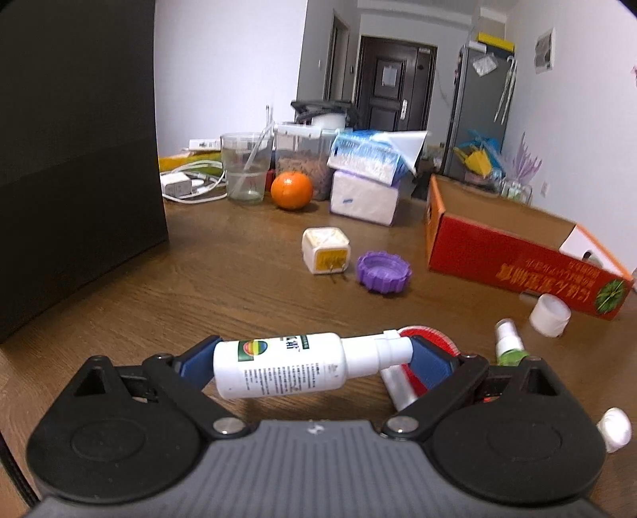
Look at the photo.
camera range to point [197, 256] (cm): 31.5
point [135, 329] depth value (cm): 20.9
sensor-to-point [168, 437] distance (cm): 5.0
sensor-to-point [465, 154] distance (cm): 237.2
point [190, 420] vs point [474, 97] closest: point [190, 420]
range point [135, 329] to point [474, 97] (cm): 313.2
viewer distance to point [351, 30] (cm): 319.1
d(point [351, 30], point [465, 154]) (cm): 256.1
